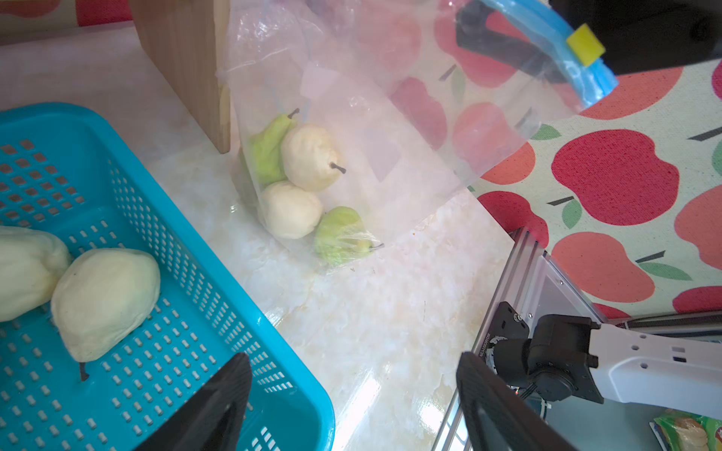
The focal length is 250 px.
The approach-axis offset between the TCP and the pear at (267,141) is 20.8 cm.
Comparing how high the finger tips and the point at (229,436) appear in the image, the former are higher.
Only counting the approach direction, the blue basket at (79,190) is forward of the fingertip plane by 17.5 cm.
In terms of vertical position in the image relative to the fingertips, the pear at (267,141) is further up.
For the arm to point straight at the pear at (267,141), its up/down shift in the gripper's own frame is 3.8 cm up.
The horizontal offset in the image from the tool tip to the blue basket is 27.7 cm to the left.
